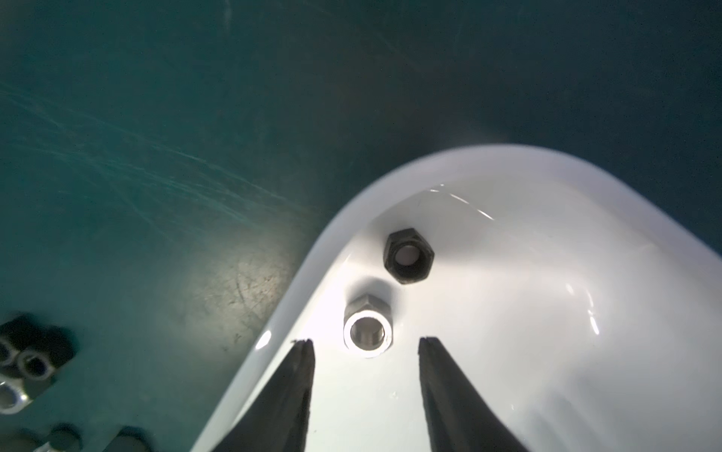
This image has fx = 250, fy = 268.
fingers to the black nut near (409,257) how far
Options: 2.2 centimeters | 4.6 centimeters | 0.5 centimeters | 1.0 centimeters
4.6 centimeters
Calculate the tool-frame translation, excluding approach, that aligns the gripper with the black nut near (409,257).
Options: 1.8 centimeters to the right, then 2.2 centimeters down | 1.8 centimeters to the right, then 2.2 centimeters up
1.8 centimeters to the right, then 2.2 centimeters up
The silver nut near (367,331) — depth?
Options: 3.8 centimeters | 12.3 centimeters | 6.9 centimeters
12.3 centimeters
